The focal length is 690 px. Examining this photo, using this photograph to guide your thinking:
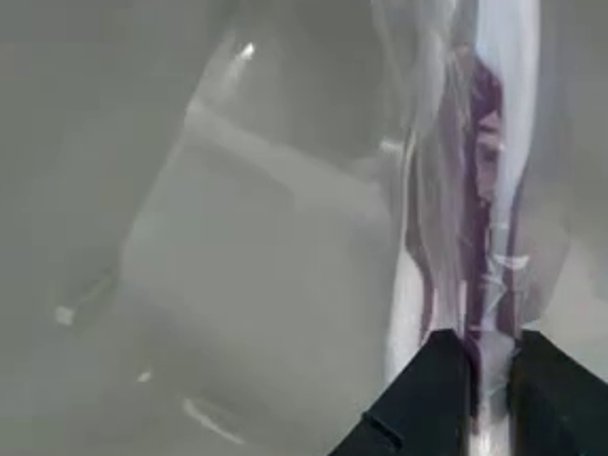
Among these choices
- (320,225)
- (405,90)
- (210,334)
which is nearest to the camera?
(405,90)

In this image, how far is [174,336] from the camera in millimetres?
186

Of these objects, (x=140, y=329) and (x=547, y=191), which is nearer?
(x=547, y=191)

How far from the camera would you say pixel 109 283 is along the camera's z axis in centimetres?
18.0

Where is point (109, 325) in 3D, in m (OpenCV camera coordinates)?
(-0.047, 0.024, 0.182)

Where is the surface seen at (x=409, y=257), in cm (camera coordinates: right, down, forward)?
(2.2, 0.6, 14.3)

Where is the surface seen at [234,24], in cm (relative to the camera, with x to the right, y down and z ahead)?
(-1.4, -4.2, 15.0)

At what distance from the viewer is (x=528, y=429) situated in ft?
0.268

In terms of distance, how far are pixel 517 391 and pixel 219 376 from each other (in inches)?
4.45

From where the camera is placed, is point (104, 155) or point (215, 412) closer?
point (104, 155)

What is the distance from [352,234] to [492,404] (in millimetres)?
72

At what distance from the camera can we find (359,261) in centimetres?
16.4

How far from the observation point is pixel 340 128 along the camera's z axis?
0.153 meters

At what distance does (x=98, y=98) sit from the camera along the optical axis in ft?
0.413

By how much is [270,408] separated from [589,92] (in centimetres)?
11.4

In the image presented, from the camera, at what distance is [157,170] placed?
0.168 m

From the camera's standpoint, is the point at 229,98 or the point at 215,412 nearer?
the point at 229,98

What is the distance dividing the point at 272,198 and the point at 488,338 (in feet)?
0.270

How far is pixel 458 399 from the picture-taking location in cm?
7.8

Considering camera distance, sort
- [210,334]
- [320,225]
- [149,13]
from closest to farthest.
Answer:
1. [149,13]
2. [320,225]
3. [210,334]

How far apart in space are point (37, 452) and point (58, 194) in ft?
0.188

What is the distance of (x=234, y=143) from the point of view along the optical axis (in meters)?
0.161
